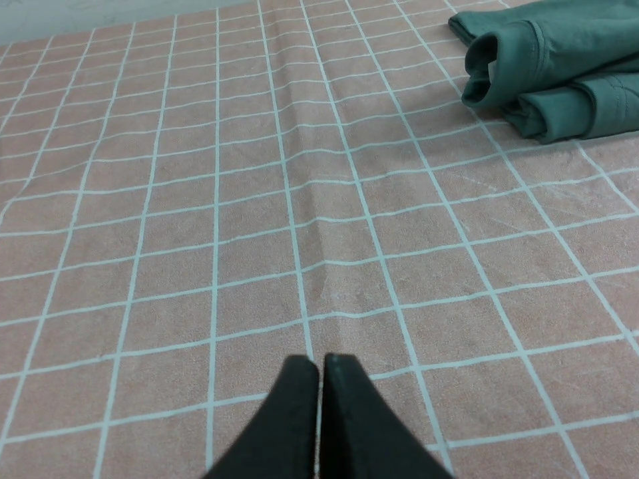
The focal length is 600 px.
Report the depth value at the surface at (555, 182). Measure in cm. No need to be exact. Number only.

36

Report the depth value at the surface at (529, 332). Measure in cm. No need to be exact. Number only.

28

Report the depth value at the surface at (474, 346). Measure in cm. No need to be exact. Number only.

28

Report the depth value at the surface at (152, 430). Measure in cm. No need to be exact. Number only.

26

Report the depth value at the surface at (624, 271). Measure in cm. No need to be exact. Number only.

30

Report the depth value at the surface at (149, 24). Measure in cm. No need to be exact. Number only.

67

